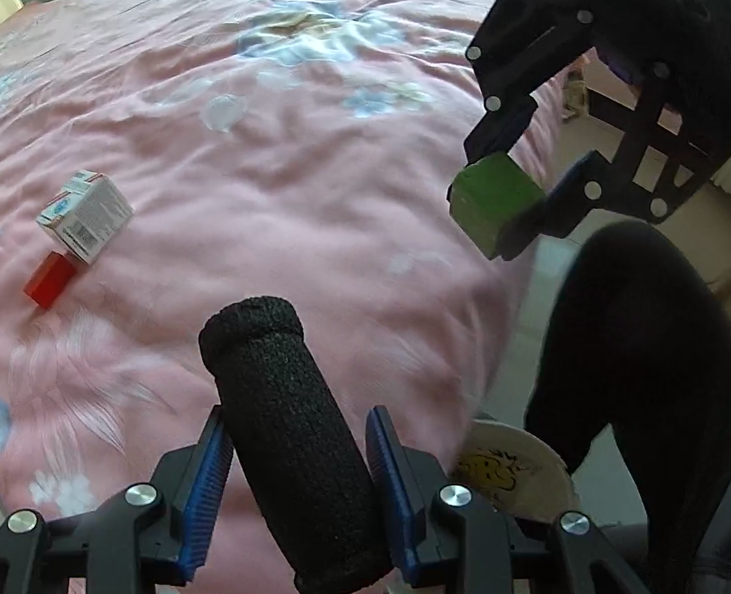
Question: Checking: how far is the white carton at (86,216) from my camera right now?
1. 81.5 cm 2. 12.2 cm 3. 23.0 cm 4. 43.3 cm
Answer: 3

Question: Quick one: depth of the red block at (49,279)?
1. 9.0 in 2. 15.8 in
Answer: 1

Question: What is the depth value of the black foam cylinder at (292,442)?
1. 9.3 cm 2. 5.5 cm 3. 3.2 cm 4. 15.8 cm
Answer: 1

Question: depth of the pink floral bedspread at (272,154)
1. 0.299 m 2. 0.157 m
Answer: 1

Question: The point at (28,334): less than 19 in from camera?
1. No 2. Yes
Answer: 2

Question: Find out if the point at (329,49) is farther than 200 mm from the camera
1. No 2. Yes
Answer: 2

